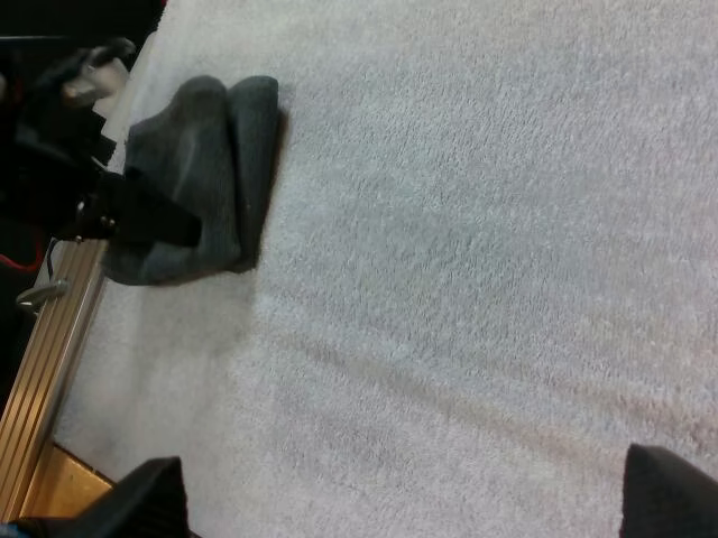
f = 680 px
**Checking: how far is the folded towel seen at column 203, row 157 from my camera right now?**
About 54.6 cm

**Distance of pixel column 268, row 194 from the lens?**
About 55.2 cm

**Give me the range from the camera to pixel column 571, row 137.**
About 39.7 cm

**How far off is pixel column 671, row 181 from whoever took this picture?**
About 35.5 cm

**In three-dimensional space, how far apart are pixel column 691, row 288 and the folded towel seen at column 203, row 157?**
About 37.1 cm

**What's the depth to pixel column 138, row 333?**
About 61.2 cm

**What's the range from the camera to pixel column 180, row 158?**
About 58.1 cm

